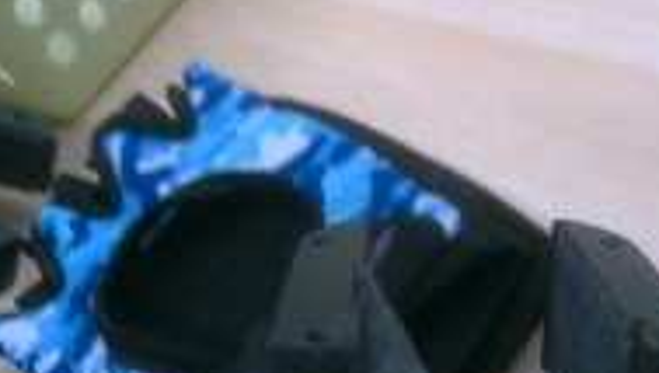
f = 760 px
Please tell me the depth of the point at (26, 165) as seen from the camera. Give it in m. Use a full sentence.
Along the camera's viewing axis, the point at (26, 165) is 0.213 m out.
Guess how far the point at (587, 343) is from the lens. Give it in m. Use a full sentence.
The distance from the camera to the point at (587, 343) is 0.081 m.
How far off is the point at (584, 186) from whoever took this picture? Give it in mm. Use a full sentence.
In camera coordinates, the point at (584, 186) has a depth of 172 mm.
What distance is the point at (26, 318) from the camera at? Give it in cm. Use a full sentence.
The point at (26, 318) has a depth from the camera of 18.1 cm.
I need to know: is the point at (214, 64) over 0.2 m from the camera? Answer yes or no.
Yes.
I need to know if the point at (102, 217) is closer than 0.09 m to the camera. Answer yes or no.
No.
